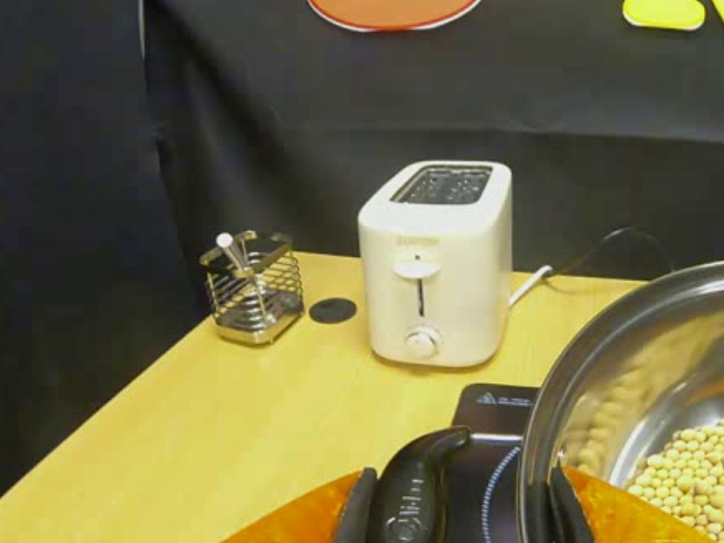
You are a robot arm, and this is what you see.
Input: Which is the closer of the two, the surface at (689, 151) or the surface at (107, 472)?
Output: The surface at (107, 472), I think.
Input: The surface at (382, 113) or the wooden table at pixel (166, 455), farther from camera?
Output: Farther: the surface at (382, 113)
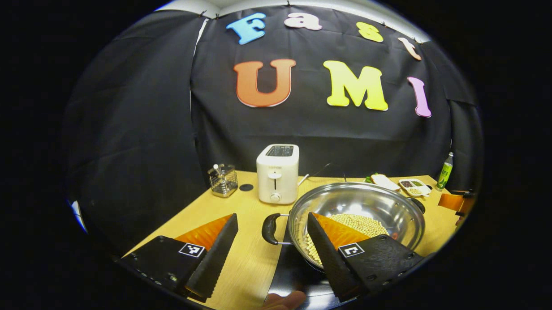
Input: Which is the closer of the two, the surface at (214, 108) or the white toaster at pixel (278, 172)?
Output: The white toaster at pixel (278, 172), I think.
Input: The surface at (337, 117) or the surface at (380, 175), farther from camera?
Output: Farther: the surface at (337, 117)
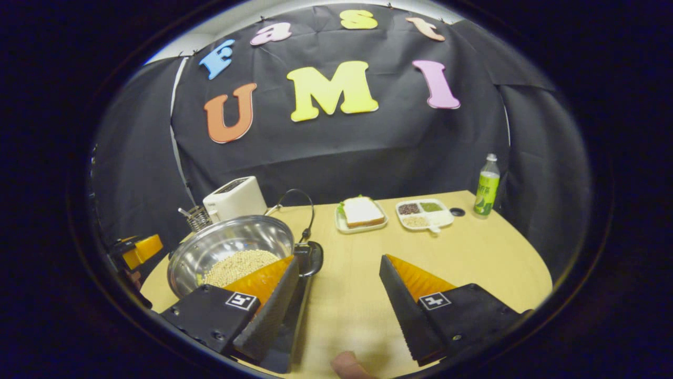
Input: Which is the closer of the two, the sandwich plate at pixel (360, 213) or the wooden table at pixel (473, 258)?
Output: The wooden table, I think.
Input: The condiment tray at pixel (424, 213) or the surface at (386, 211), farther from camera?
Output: Farther: the surface at (386, 211)
